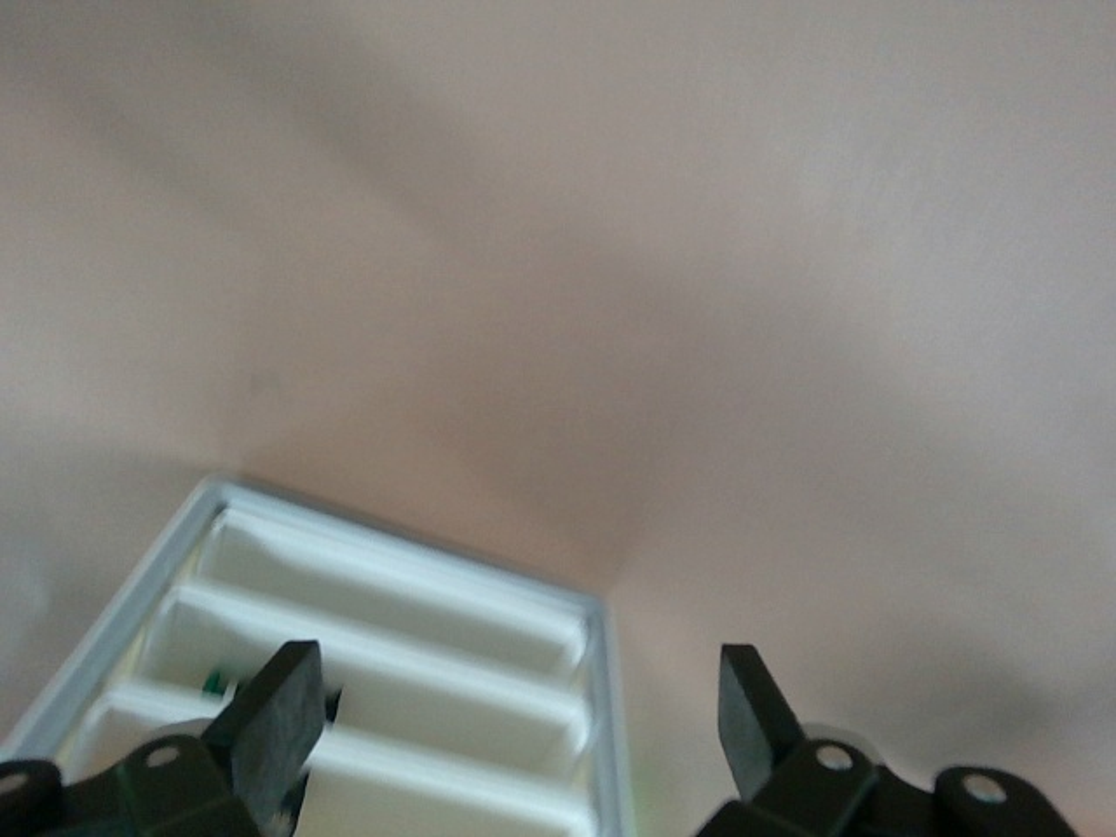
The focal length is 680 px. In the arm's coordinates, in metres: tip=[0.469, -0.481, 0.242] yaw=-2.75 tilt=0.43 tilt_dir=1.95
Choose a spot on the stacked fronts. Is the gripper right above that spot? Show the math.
Stacked fronts: at (384, 612)
Spot straight below the gripper: (545, 316)
Offset right in the picture: about -0.116 m
Offset up in the picture: about -0.204 m
Picture right, in the arm's axes = (cos(yaw), sin(yaw)) = (cos(-2.75), sin(-2.75)) = (-0.924, -0.382)
Picture up, in the arm's axes = (-sin(yaw), cos(yaw)) = (0.382, -0.924)
Move = offset right * picture right + offset up * picture up = -0.116 * (-0.924, -0.382) + (-0.204) * (0.382, -0.924) = (0.029, 0.233) m
Target = tip + move = (0.469, -0.481) + (0.029, 0.233) = (0.498, -0.248) m
Distance to move = sqrt(0.029^2 + 0.233^2) = 0.235 m
Lined up (within 0.02 m)? 0.235 >= 0.02, so no
